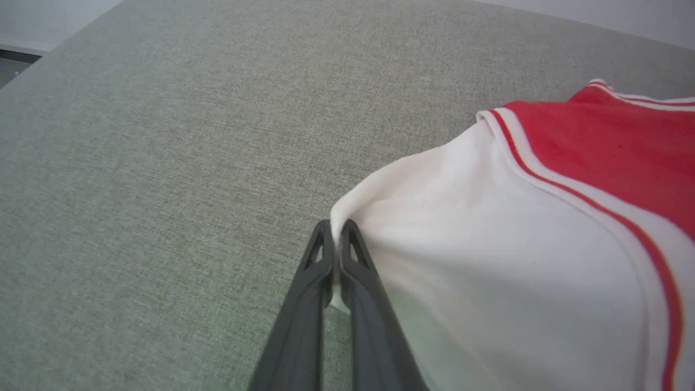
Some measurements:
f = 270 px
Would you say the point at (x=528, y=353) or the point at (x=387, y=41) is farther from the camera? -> The point at (x=387, y=41).
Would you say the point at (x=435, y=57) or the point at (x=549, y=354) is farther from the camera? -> The point at (x=435, y=57).
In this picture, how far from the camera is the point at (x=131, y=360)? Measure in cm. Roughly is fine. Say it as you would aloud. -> Eleven centimetres.
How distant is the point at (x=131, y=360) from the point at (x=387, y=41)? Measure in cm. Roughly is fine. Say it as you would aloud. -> Twenty-five centimetres.
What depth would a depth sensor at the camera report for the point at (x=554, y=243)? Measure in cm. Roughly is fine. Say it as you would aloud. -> Twelve centimetres.
